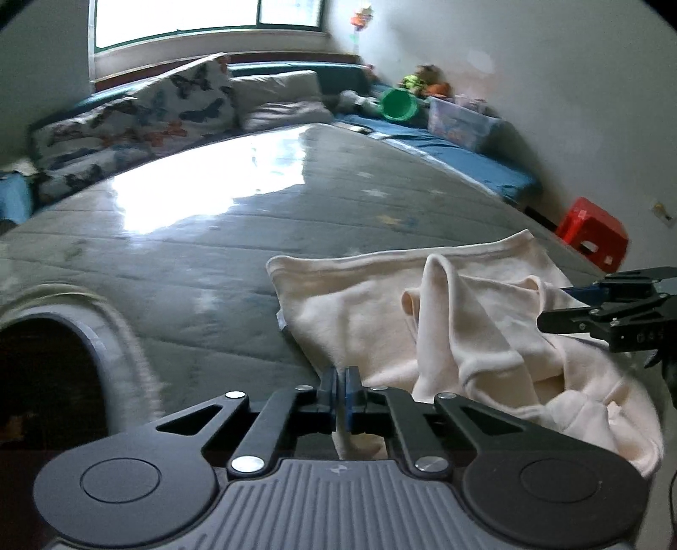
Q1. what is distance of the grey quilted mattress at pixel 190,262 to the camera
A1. 23.8 cm

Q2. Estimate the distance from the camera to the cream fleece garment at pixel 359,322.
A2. 19.5 cm

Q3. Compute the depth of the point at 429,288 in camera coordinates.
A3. 18.0 cm

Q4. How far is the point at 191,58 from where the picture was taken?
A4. 150.5 cm

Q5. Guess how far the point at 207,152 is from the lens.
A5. 41.4 cm

